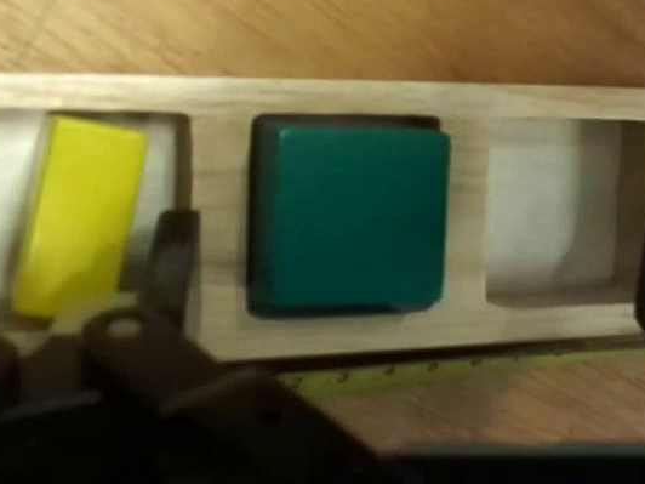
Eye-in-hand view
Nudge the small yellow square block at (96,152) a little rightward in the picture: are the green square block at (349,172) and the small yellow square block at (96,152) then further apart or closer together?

closer together

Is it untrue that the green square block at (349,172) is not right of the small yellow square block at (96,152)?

yes

